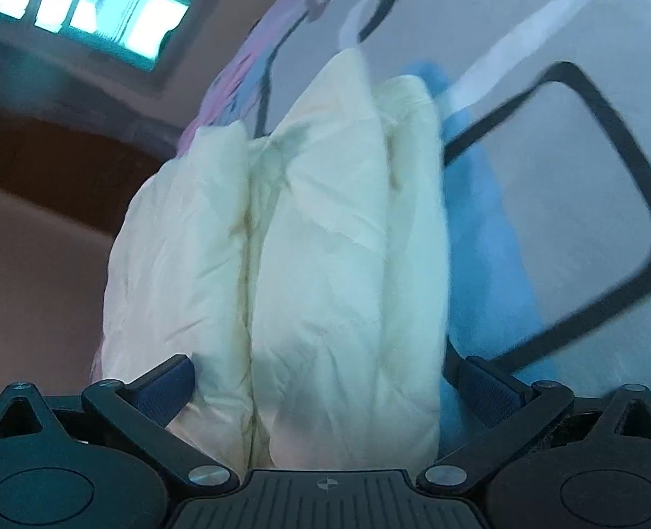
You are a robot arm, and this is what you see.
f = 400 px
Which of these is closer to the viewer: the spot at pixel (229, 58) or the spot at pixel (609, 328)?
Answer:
The spot at pixel (609, 328).
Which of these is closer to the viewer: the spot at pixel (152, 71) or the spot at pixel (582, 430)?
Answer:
The spot at pixel (582, 430).
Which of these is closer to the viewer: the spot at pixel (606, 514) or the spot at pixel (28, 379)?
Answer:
The spot at pixel (606, 514).
